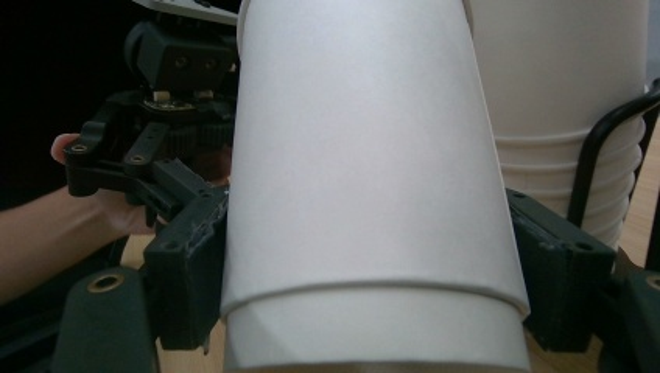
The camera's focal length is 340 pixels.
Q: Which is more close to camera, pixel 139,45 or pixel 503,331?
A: pixel 503,331
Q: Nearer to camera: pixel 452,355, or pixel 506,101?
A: pixel 452,355
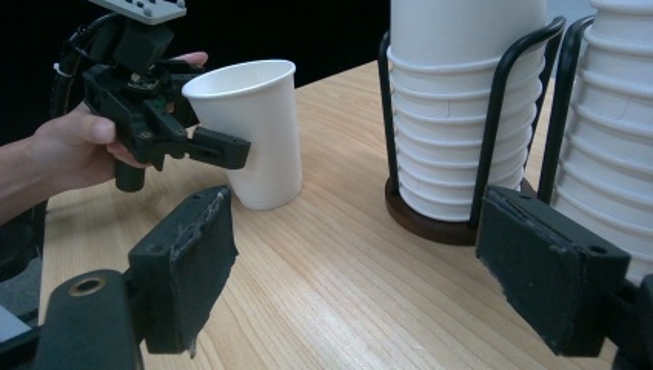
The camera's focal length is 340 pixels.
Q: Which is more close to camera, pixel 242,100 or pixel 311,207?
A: pixel 242,100
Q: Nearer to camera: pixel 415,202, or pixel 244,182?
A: pixel 415,202
